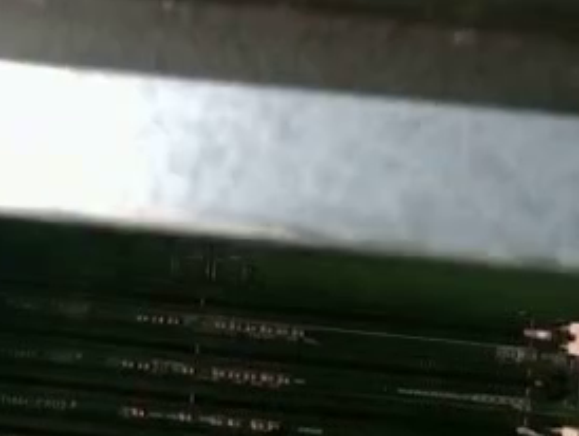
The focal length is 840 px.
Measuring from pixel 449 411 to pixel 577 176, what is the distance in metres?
0.15

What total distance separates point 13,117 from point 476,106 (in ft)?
0.07

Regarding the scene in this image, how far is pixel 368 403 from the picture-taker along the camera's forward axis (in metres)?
0.18

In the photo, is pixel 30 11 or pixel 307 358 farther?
pixel 307 358

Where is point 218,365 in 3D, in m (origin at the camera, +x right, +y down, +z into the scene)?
(-0.015, 0.031, 0.181)

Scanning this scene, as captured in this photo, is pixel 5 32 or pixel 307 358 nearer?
pixel 5 32

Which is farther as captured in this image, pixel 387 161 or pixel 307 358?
pixel 307 358

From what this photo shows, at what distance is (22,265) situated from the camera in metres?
0.18

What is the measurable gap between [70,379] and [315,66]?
0.16 meters

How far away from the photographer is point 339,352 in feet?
0.59

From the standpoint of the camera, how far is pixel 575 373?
0.17m

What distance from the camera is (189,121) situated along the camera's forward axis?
36mm

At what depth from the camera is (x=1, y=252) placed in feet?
0.61

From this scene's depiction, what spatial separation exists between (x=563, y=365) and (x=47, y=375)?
0.11 m

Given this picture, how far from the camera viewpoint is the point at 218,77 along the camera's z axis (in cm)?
3.6

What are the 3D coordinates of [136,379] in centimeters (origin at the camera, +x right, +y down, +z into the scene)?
(-3.3, 3.5, 18.1)

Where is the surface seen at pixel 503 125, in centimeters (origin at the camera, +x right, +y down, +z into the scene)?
(0.9, -0.4, 3.6)

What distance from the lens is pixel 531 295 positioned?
0.18 m

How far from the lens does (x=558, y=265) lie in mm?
36
